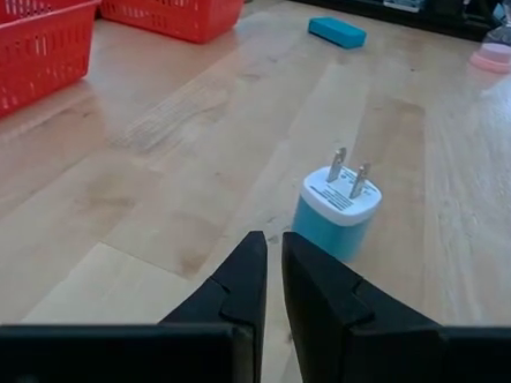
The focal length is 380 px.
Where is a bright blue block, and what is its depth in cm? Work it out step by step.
Pixel: (346, 36)
Endpoints: (310, 20), (363, 43)
Span in pixels = sqrt((363 - 310)^2 + (43 - 20)^2) = 58 px
Actual span: about 6.8 cm
Distance = focal length * actual span / span in pixels = 380 * 6.8 / 58 = 44.6 cm
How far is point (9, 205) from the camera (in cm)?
17.5
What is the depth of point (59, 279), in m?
0.15
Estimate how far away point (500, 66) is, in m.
0.42
